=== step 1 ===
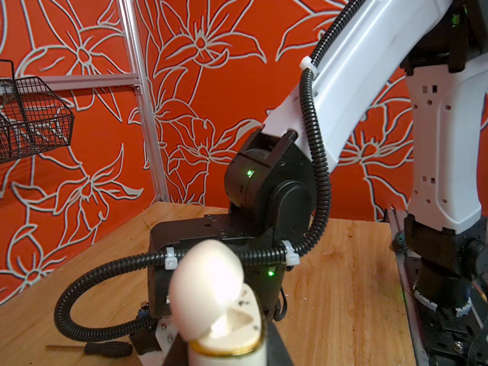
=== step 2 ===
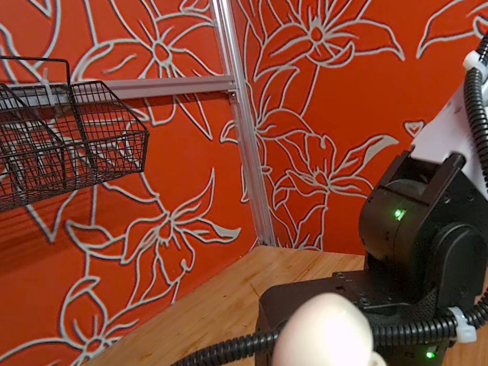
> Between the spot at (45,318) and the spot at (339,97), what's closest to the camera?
spot at (45,318)
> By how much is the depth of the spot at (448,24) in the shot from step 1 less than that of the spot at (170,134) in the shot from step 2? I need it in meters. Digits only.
0.562
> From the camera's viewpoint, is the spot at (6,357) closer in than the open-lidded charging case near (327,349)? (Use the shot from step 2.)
No.
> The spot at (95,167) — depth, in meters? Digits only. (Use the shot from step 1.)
0.720
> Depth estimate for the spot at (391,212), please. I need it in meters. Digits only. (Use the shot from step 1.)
0.706
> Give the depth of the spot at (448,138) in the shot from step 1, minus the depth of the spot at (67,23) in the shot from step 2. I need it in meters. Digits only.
-0.378
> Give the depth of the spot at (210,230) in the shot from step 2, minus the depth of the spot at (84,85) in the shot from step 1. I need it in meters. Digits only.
0.233
